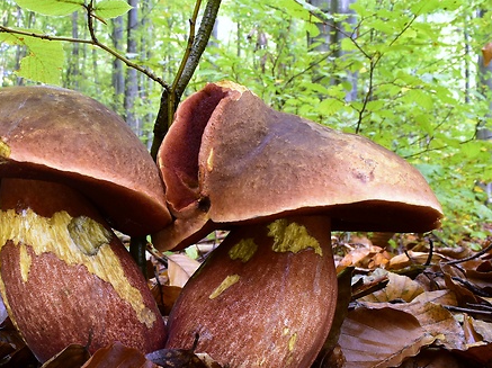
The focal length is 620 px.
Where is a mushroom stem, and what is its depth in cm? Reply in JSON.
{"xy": [261, 304], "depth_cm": 27.6}
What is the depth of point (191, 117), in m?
0.300
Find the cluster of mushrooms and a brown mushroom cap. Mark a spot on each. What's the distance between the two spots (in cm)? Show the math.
Cluster of mushrooms: at (170, 204), depth ≈ 28.6 cm
Brown mushroom cap: at (280, 172), depth ≈ 25.3 cm
Gap across the image ≈ 4.8 cm
Depth gap = 28.6 − 25.3 = 3.3 cm
Distance = √(gap across the image² + depth gap²) = √(4.8² + 3.3²) = 5.8 cm
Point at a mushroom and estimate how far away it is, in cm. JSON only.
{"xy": [270, 229], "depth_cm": 28.9}
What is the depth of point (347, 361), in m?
0.299
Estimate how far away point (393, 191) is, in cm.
24.6
